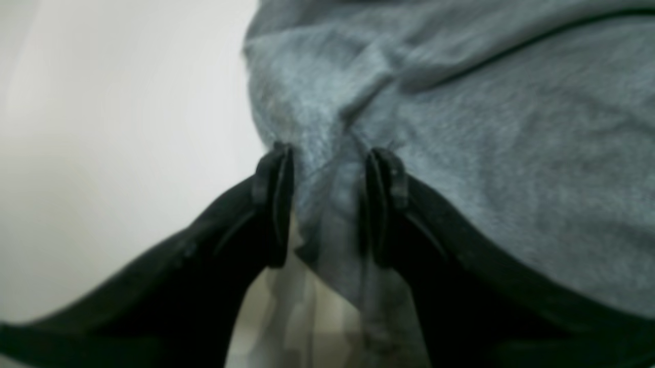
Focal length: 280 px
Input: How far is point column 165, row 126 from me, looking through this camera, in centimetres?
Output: 18.0 cm.
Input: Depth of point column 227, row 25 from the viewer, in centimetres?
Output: 17.7 cm.
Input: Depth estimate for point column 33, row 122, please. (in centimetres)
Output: 19.1 cm.
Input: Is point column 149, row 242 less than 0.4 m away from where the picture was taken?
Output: Yes.
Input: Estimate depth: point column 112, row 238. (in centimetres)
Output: 18.1 cm.
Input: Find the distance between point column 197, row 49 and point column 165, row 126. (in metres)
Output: 0.054 m.
